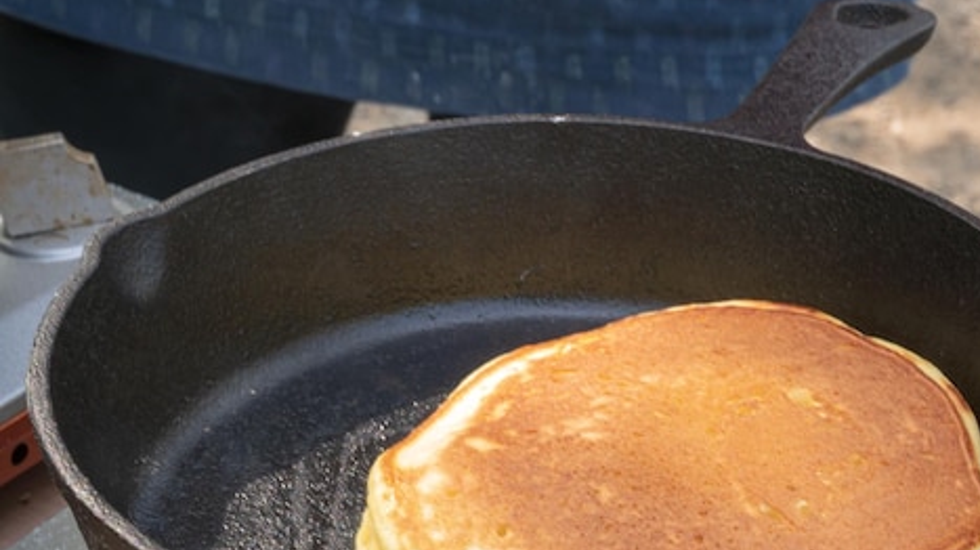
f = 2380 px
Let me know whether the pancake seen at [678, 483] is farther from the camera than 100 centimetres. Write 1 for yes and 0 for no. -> 0
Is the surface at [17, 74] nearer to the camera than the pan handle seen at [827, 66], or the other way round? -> pan handle seen at [827, 66]
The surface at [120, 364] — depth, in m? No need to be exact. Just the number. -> 0.64
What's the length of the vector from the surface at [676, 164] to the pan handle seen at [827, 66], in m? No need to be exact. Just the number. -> 0.05
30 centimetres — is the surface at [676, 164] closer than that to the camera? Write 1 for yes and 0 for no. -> 0
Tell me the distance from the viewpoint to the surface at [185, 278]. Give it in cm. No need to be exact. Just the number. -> 66
